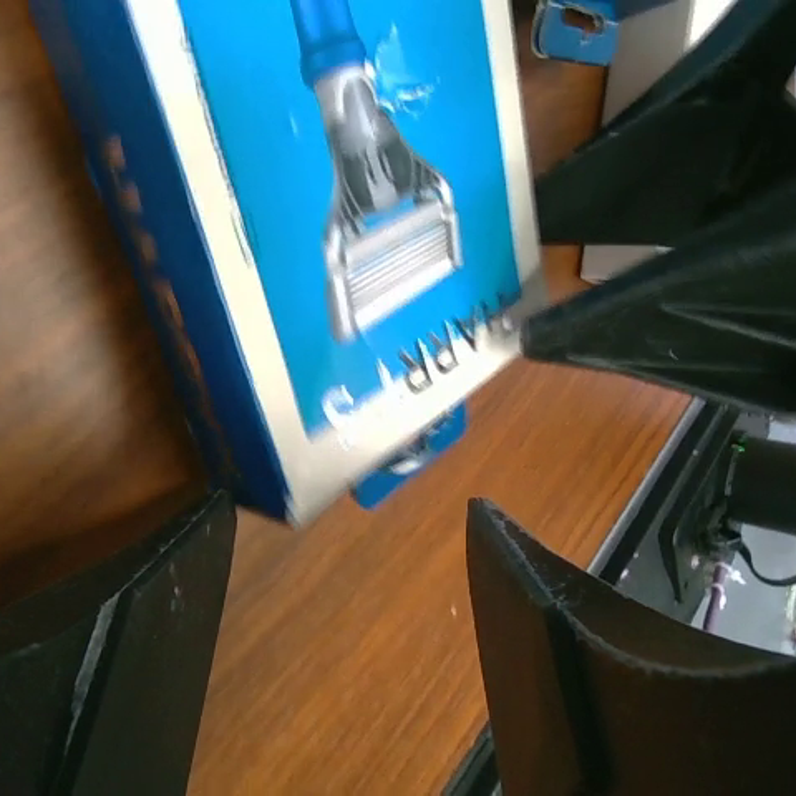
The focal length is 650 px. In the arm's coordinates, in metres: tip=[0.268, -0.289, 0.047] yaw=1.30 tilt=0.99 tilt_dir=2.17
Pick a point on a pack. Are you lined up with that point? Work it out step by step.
Pack: pixel (342, 218)
Going straight down, the gripper lands at: (340, 507)
Offset right in the picture ≈ 0.000 m
Offset up in the picture ≈ 0.066 m
Picture right, in the arm's axes = (cos(yaw), sin(yaw)) = (cos(1.30), sin(1.30)) = (0.267, 0.964)
Picture up, in the arm's axes = (-sin(yaw), cos(yaw)) = (-0.964, 0.267)
Move = offset right * picture right + offset up * picture up = 0.000 * (0.267, 0.964) + 0.066 * (-0.964, 0.267) = (-0.064, 0.018) m
Goal = tip + move = (0.268, -0.289) + (-0.064, 0.018) = (0.204, -0.271) m
Length of the move = sqrt((-0.064)^2 + 0.018^2) = 0.066 m
Lined up (within 0.02 m)? 0.066 >= 0.02, so no
